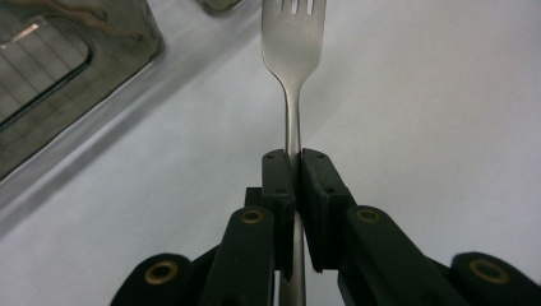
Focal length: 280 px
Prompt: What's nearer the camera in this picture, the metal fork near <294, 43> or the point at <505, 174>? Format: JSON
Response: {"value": "metal fork near <294, 43>"}

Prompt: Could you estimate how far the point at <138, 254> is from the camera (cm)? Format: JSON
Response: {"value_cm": 14.1}

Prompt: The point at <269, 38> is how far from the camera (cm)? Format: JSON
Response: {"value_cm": 9.0}

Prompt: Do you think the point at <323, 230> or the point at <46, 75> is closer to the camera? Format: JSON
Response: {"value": "point at <323, 230>"}

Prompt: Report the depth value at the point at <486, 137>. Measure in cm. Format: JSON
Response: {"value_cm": 17.2}

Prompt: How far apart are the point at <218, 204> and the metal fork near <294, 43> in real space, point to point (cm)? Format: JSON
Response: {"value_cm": 9.4}

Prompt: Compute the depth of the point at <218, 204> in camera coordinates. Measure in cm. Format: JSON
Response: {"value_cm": 14.9}

